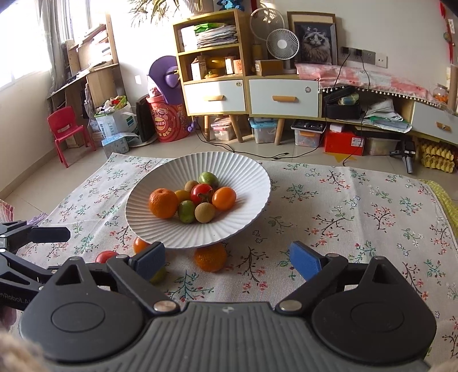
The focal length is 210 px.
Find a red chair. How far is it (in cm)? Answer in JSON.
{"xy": [67, 130], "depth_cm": 155.0}
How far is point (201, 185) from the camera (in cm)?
30.0
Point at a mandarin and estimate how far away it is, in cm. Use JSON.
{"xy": [210, 256], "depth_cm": 22.1}
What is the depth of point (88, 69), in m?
1.209
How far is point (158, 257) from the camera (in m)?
0.112
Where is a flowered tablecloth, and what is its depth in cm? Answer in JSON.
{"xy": [358, 217], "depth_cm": 25.6}
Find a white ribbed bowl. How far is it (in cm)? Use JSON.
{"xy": [252, 177], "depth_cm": 31.5}
